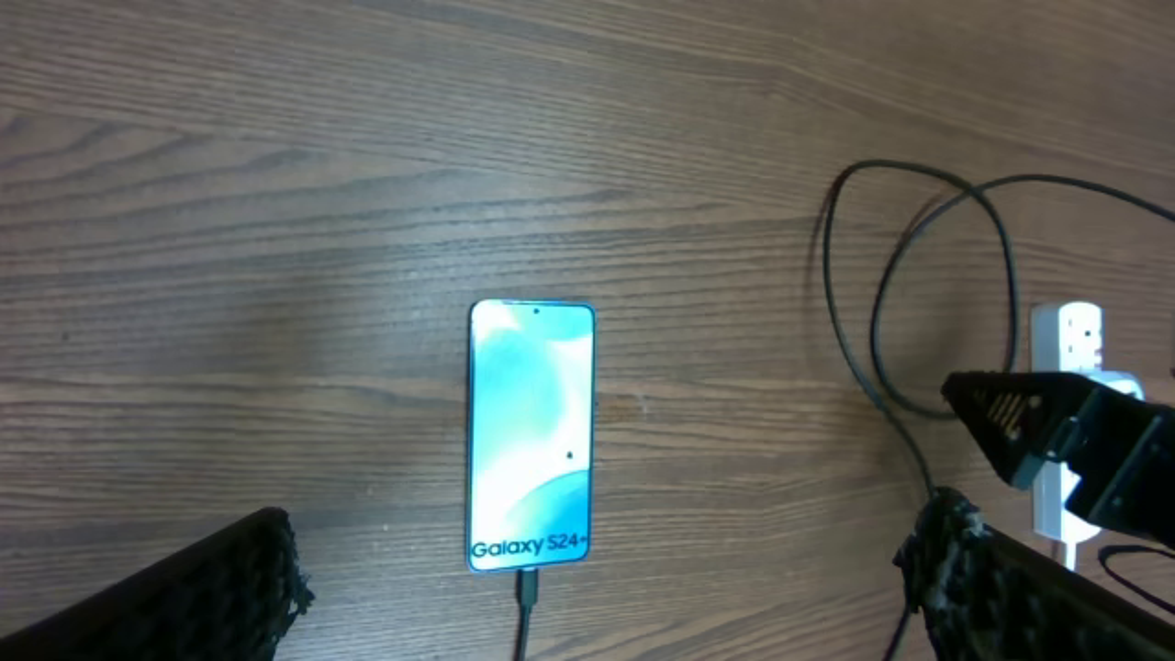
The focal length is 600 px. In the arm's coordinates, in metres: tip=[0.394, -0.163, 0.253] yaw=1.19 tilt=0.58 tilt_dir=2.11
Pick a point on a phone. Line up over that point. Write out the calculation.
Phone: pixel (533, 336)
Spot straight below the gripper: (412, 388)
Offset right in the picture ≈ 0.068 m
Offset up in the picture ≈ 0.030 m
Picture right, in the arm's axes = (cos(yaw), sin(yaw)) = (cos(1.19), sin(1.19)) = (0.372, 0.928)
Picture up, in the arm's axes = (-sin(yaw), cos(yaw)) = (-0.928, 0.372)
Move = offset right × picture right + offset up × picture up = 0.068 × (0.372, 0.928) + 0.030 × (-0.928, 0.372) = (-0.003, 0.074) m
New position = tip + move = (0.394, -0.163) + (-0.003, 0.074) = (0.391, -0.089) m
Distance to move = √((-0.003)² + 0.074²) = 0.074 m
Lined up already (within 0.02 m)? 0.074 ≥ 0.02, so no
